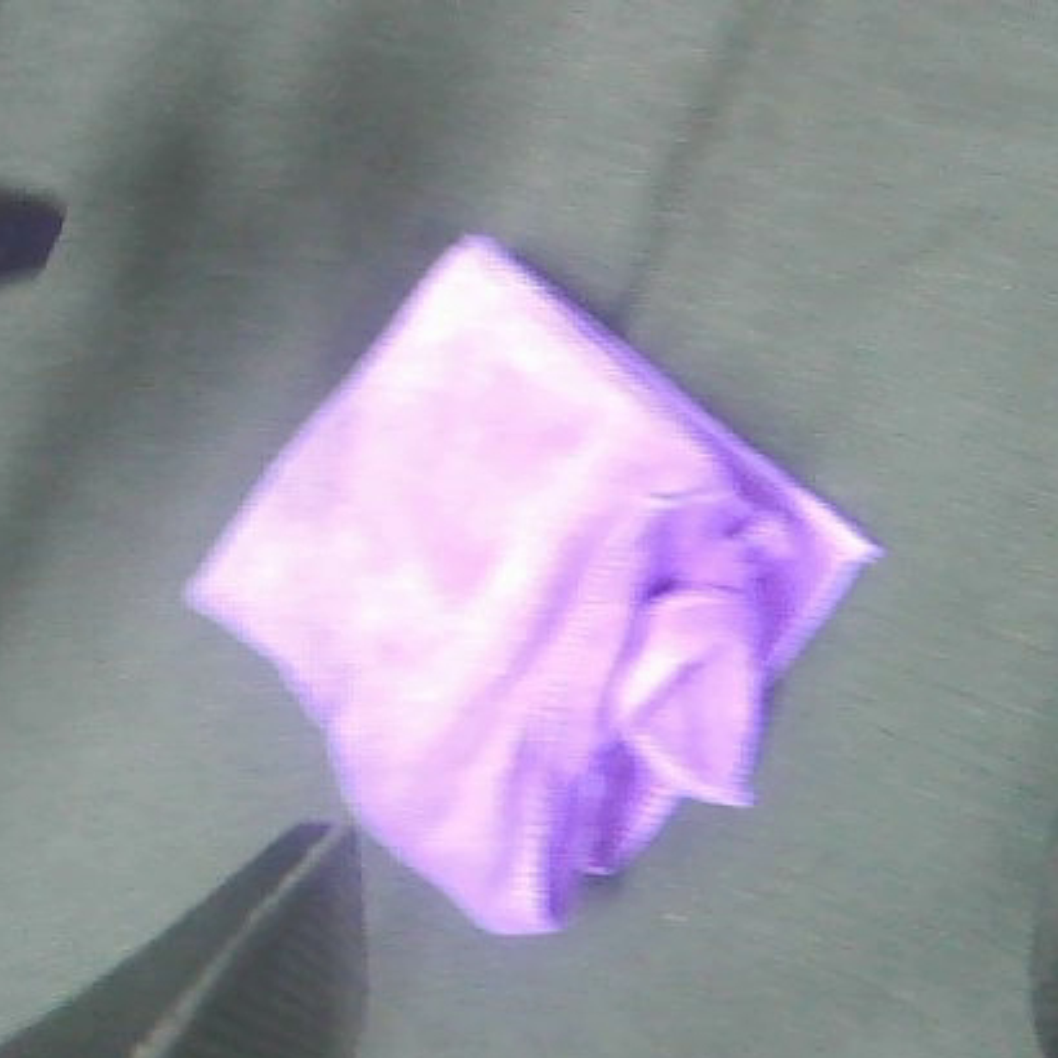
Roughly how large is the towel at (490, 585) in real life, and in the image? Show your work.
Physical span: about 17.3 cm
Endpoints: (300, 433), (749, 792)
Span in the image = sqrt((749 - 300)^2 + (792 - 433)^2) = 575 px
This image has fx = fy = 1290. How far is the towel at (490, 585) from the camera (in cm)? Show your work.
Depth = focal length * physical span / span in the image = 1290 * 17.3 / 575 = 38.8 cm
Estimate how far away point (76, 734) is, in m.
0.41
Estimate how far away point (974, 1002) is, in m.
0.34
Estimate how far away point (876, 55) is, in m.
0.38
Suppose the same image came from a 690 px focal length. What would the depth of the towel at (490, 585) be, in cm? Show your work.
Depth = focal length * physical span / span in the image = 690 * 17.3 / 575 = 20.8 cm
